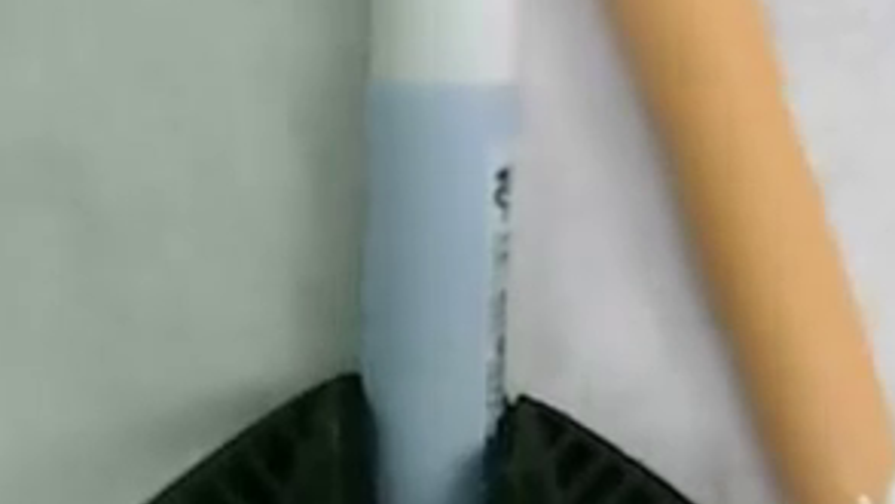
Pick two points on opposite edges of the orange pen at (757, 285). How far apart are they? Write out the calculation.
Physical size ≈ 1.2 cm
Edges: (710, 301), (841, 259)
Apparent size = √((841 - 710)² + (301 - 259)²) = 138 px
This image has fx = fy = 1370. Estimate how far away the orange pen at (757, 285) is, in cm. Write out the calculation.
Distance from the camera = focal length × physical size / apparent size = 1370 × 1.2 / 138 = 11.9 cm
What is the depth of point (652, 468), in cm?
12.5
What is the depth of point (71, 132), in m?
0.11
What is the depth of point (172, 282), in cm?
11.7
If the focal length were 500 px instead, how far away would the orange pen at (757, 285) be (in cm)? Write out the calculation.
Distance from the camera = focal length × physical size / apparent size = 500 × 1.2 / 138 = 4.3 cm
